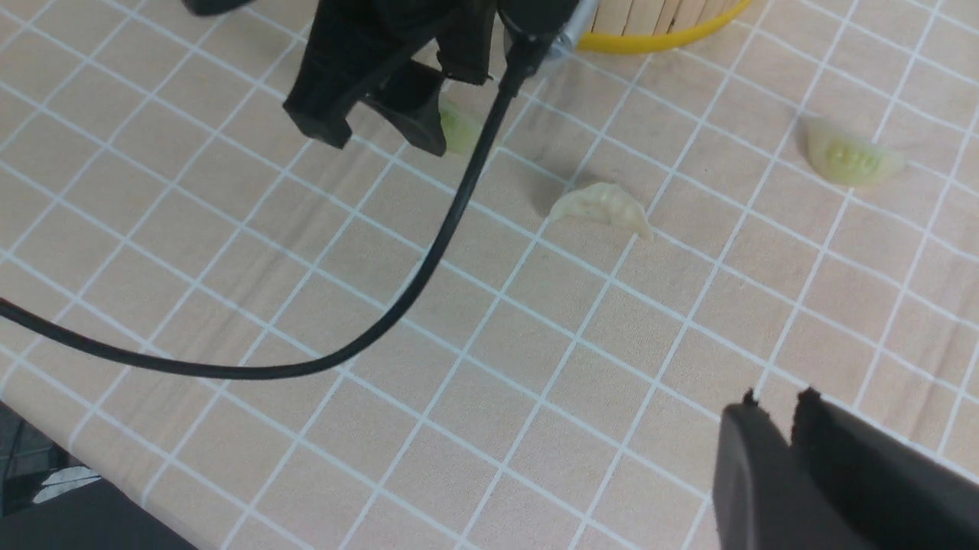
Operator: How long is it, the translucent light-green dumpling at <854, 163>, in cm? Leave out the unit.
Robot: 4.8
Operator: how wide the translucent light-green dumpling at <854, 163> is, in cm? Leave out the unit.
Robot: 2.8
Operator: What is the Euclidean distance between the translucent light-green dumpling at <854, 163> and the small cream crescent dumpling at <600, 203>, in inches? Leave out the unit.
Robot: 5.9
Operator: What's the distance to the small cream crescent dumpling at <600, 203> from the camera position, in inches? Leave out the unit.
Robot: 15.2
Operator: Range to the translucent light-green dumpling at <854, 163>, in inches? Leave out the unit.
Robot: 15.7
